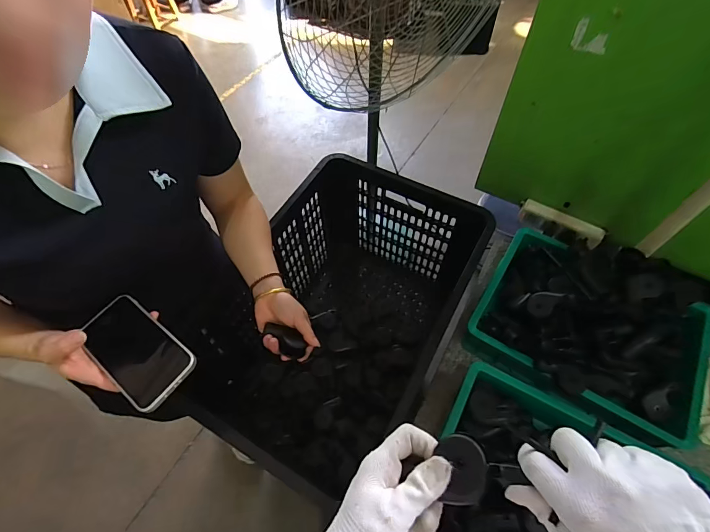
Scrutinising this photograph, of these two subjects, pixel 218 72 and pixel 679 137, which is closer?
pixel 679 137

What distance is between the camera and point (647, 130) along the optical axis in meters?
0.618

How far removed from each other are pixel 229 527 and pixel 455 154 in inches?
80.19

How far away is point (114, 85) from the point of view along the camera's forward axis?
379 mm

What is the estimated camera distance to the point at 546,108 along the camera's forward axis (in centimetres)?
69.4

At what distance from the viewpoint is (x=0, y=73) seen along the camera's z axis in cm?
27.3

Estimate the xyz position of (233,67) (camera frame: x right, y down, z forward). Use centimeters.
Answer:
(-79.9, -131.1, 244.4)

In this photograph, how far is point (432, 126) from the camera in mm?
2091

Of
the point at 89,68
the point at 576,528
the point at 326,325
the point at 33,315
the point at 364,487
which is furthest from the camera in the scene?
the point at 326,325

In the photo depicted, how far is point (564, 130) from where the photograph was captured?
0.710 metres

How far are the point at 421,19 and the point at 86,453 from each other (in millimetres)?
2916

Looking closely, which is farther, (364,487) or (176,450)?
(176,450)

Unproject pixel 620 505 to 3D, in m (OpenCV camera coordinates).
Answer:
(0.155, 0.140, 0.216)

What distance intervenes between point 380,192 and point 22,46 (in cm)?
60.3

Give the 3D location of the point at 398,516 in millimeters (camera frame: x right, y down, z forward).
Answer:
(31, 179, 265)

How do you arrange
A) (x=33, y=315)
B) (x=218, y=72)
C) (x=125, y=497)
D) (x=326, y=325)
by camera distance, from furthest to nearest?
(x=218, y=72), (x=125, y=497), (x=326, y=325), (x=33, y=315)

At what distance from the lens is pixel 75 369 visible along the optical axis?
416 millimetres

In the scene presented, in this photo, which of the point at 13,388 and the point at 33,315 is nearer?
the point at 33,315

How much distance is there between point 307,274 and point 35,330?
52.0cm

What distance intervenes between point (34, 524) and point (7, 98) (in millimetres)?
1530

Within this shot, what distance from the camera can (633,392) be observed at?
567 millimetres

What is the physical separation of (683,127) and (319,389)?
773 mm

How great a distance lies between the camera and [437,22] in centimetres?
237.8
